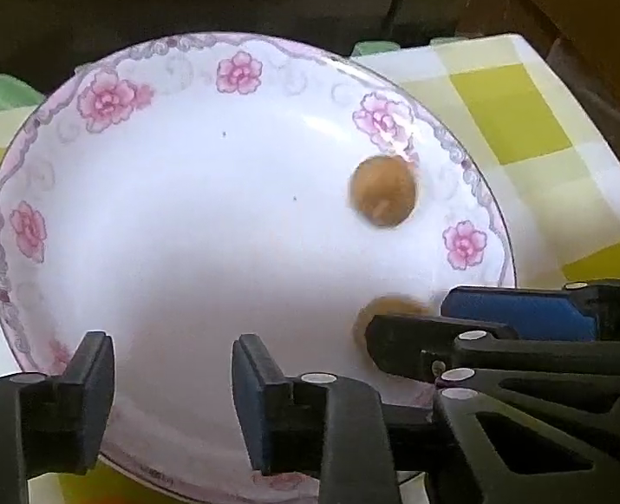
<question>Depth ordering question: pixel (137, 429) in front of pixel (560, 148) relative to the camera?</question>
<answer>Yes.</answer>
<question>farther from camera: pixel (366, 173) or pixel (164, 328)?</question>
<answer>Pixel (366, 173).</answer>
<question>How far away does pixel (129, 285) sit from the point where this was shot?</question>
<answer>21.7 centimetres.</answer>
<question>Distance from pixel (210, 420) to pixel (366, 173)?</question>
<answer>11.6 centimetres.</answer>
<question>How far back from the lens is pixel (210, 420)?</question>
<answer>19.9 centimetres.</answer>
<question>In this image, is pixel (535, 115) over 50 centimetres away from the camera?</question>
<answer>No.</answer>
